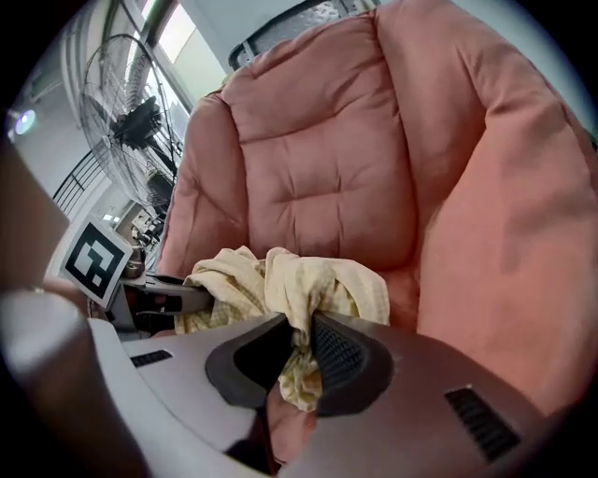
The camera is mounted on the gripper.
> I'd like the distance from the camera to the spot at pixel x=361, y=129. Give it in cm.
About 17.7 cm
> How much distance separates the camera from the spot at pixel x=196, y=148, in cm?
About 26.7 cm
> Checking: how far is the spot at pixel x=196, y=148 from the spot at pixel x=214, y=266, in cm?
About 32.2 cm
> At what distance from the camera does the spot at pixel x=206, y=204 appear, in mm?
About 297 mm
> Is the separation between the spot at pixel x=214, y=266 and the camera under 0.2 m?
Yes
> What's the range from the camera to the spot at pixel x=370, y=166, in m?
About 0.185 m
